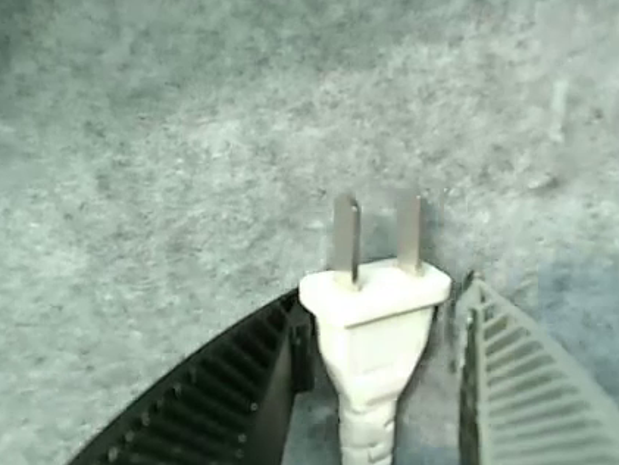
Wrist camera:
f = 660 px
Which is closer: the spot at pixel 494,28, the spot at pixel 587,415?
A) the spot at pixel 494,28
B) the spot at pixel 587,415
B) the spot at pixel 587,415

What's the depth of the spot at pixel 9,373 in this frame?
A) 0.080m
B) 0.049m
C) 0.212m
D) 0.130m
D) 0.130m

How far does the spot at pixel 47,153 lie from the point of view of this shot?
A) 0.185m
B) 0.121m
B) 0.121m

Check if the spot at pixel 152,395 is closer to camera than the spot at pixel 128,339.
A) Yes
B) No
A) Yes

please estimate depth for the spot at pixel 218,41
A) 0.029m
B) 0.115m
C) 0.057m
B) 0.115m

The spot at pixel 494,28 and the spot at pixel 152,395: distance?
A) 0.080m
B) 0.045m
A) 0.080m

